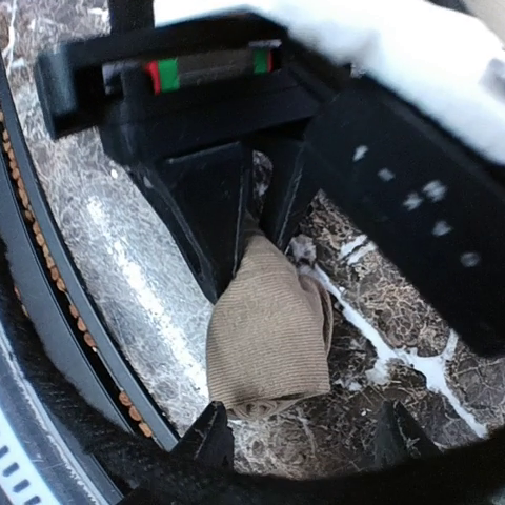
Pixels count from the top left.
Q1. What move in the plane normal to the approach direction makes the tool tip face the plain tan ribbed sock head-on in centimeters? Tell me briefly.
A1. Translate 1.0cm left and 1.8cm up.

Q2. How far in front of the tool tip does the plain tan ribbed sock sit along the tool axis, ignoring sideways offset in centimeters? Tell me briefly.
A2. About 2.8cm.

